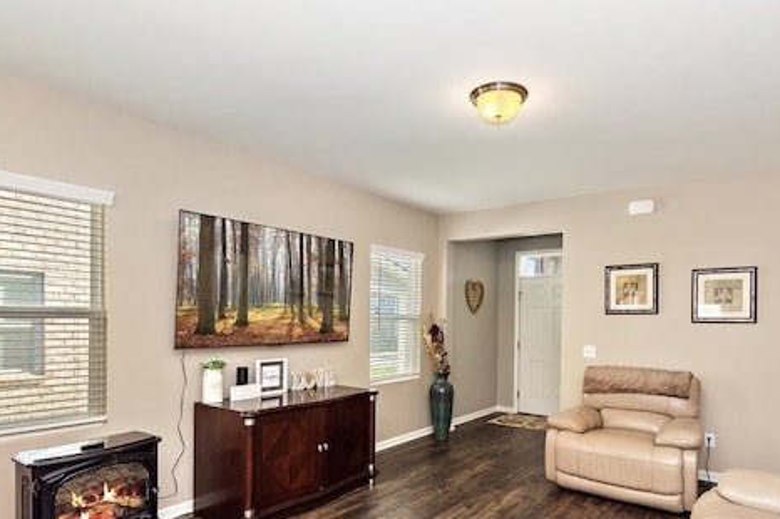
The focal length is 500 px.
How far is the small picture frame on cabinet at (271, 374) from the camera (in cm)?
393.4
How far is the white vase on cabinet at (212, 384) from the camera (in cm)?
351.2
